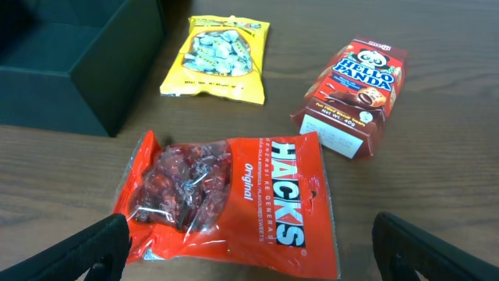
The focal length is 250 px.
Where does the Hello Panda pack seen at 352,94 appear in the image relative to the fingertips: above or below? above
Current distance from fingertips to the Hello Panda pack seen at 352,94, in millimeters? 186 millimeters
